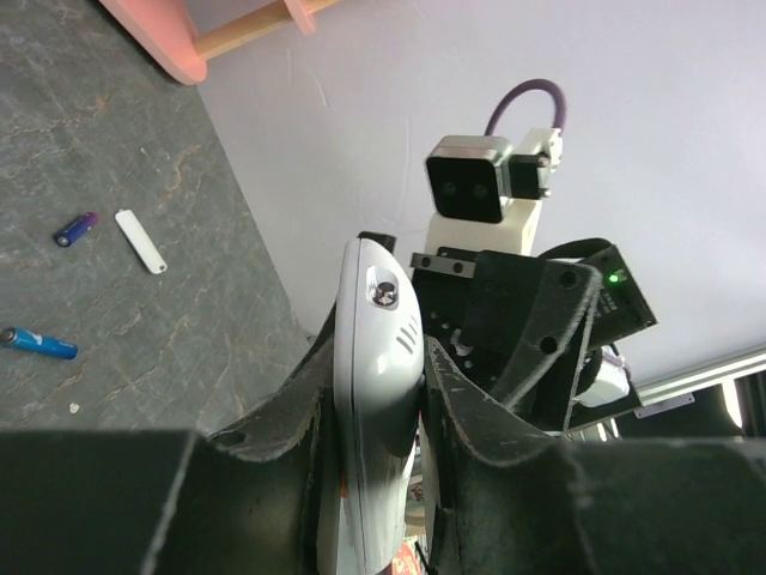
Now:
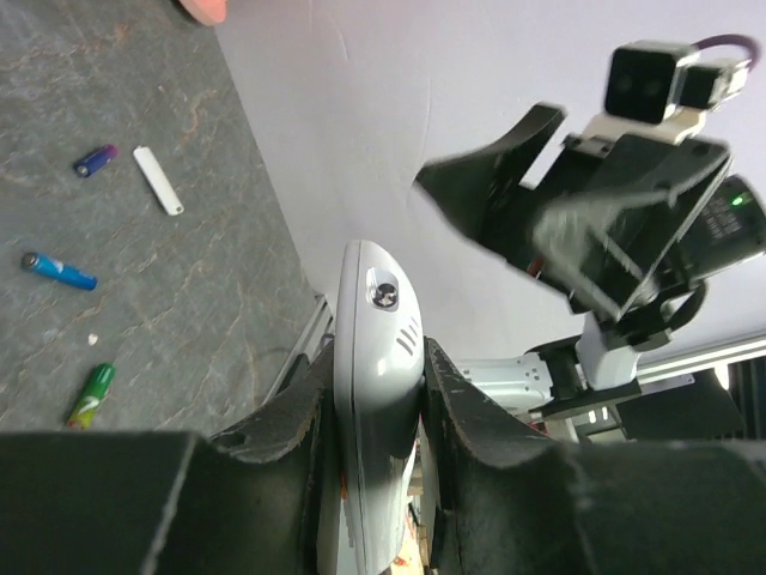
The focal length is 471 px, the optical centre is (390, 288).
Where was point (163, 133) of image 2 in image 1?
[145, 194]
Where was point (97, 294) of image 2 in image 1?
[78, 361]
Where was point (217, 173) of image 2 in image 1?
[201, 226]
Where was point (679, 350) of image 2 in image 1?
[675, 370]
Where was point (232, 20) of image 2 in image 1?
[214, 78]
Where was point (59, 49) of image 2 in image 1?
[39, 126]
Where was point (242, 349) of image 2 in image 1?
[231, 400]
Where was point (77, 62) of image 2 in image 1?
[57, 136]
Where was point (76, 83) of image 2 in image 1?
[56, 156]
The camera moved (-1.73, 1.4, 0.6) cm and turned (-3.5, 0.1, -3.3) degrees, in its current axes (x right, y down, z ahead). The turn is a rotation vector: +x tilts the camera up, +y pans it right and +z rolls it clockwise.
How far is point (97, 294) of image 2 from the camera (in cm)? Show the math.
Same point in image 1: (78, 361)
Lens distortion: small
With the camera's turn undone = (78, 361) rotated by (3.5, -0.1, 3.3) degrees = (76, 314)
Disparity in x = 76 - 97 = -21 px
Pixels from centre = 76 - 390 = -314 px
Depth = (focal length * move right - pixels from centre * move ahead) / disparity = (471 * (-1.73) - (-314) * 0.6) / (-21) = (-814.83 - (-188.4)) / (-21) = -626.43 / (-21) = 29.8 cm
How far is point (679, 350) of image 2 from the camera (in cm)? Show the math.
Same point in image 1: (675, 370)
Lens distortion: small
With the camera's turn undone = (675, 370) rotated by (3.5, -0.1, 3.3) degrees = (667, 357)
Disparity in x = 667 - 679 = -12 px
Pixels from centre = 667 - 390 = 277 px
Depth = (focal length * move right - pixels from centre * move ahead) / disparity = (471 * (-1.73) - 277 * 0.6) / (-12) = (-814.83 - 166.2) / (-12) = -981.03 / (-12) = 81.8 cm
